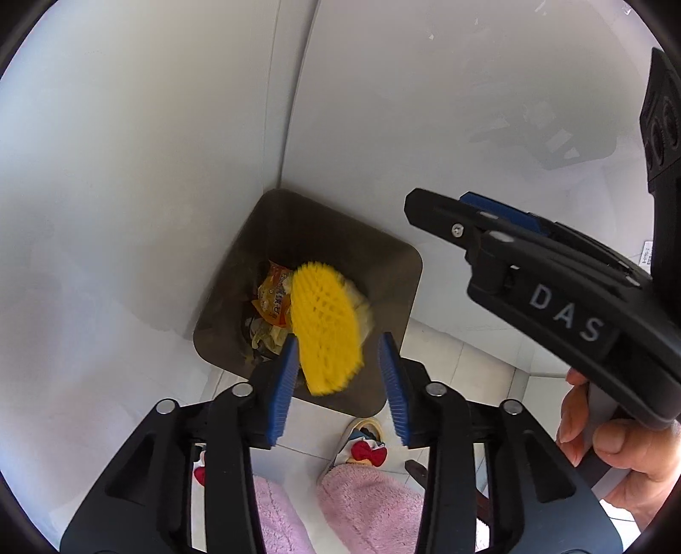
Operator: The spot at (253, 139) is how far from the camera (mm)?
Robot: Roughly 161 millimeters
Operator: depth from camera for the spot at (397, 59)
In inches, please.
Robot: Roughly 4.3 inches
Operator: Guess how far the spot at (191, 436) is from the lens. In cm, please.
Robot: Roughly 5.9 centimeters
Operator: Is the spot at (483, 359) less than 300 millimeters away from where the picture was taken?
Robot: No
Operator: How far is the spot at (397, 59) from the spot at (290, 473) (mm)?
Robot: Roughly 753 millimeters
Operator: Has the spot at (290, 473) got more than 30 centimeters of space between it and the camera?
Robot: Yes
